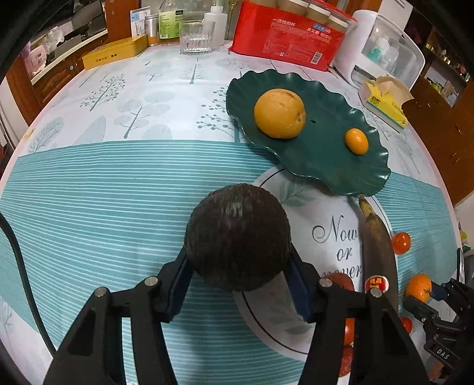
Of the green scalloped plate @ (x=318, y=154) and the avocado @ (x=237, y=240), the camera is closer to the avocado.
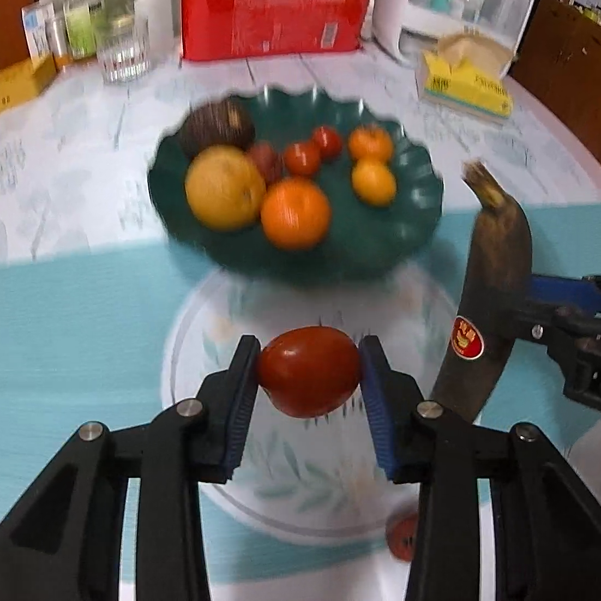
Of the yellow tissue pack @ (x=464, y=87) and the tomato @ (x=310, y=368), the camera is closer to the tomato.
